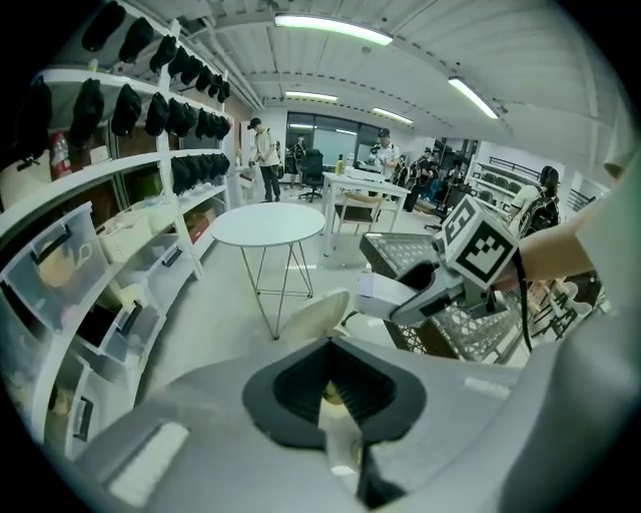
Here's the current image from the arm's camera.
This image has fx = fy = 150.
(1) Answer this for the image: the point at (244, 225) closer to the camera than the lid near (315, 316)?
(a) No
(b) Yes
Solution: a
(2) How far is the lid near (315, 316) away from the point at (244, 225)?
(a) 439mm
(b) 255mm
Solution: a
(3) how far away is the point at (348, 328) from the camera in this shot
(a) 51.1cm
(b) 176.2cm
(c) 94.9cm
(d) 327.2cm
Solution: c
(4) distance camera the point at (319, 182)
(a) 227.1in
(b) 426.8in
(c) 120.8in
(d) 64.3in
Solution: c
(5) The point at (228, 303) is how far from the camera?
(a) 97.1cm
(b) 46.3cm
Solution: a
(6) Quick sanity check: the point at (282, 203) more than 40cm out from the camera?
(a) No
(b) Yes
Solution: b
